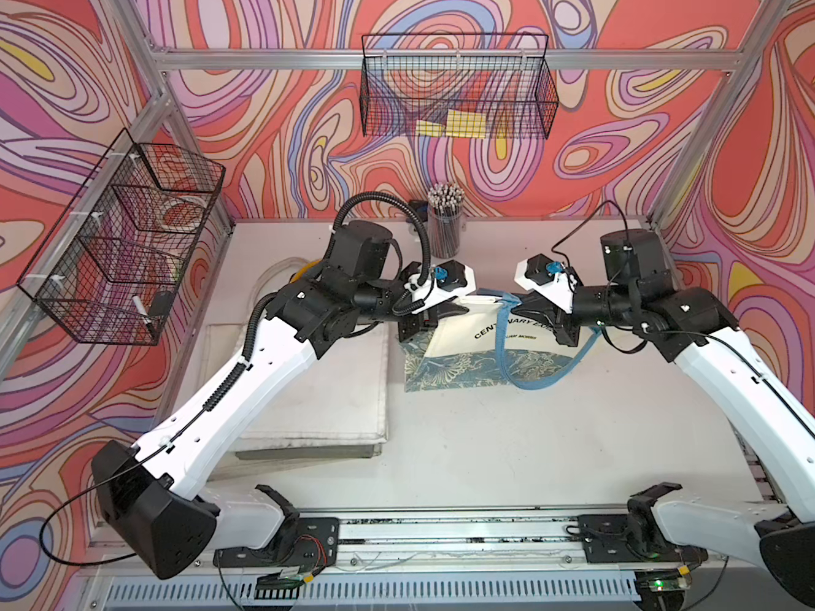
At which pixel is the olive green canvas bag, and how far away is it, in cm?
(283, 452), 80.7 cm
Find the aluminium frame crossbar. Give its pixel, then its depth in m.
(208, 57), 0.910 m
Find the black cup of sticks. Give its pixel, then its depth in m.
(447, 200), 1.017 m
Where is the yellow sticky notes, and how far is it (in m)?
(458, 123), 0.933 m
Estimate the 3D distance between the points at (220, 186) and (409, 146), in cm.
44.6
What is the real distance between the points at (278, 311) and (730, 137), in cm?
102.5
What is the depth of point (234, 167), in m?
1.14
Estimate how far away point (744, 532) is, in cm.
49.0
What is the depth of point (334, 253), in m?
0.54
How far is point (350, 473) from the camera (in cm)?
82.7
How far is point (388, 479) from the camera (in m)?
0.82
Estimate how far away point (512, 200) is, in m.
1.23
